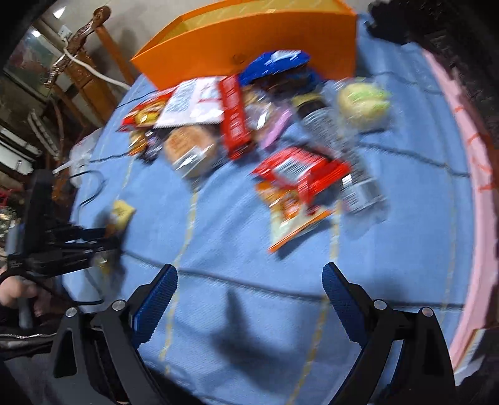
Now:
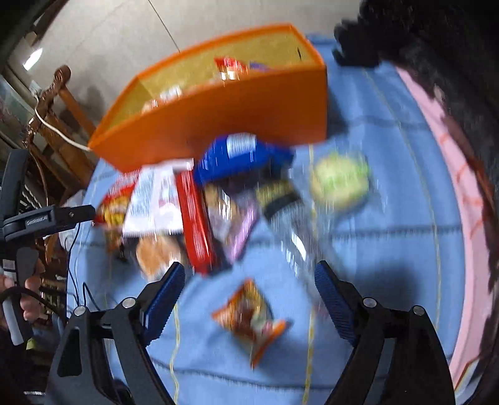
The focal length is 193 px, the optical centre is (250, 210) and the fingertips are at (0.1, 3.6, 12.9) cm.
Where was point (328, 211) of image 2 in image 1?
[355, 121]
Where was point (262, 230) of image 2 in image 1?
[294, 131]
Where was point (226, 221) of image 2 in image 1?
[263, 116]
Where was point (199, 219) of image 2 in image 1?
[238, 110]
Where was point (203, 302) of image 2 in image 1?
[228, 189]
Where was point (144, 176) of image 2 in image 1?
[185, 84]
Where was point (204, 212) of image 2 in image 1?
[244, 107]
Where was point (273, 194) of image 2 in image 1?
[308, 100]
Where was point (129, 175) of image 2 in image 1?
[166, 89]
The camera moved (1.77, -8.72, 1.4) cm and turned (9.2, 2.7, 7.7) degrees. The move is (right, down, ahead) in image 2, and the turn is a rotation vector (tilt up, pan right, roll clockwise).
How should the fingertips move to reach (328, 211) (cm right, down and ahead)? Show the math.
In image 1: (355, 121)
Lens distortion: too large to triangulate
Estimated depth ≈ 18.0 cm
Right of the camera ≈ 7.8 cm
Down from the camera ≈ 0.1 cm
From the fingertips = (right, down, depth) − fingertips = (7.8, 0.1, 18.0) − (0.1, 3.6, 12.9) = (7.7, -3.5, 5.1) cm
Between the fingers? no
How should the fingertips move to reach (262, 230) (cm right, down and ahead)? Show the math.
In image 1: (294, 131)
Lens distortion: too large to triangulate
Estimated depth ≈ 21.0 cm
Right of the camera = (x − centre x) × depth / focal length = (262 − 250) × 21.0 / 193 = 1.3 cm
Down from the camera = (y − centre y) × depth / focal length = (230 − 210) × 21.0 / 193 = 2.2 cm
From the fingertips = (right, down, depth) − fingertips = (1.3, 2.2, 21.0) − (0.1, 3.6, 12.9) = (1.2, -1.4, 8.1) cm
Between the fingers? no
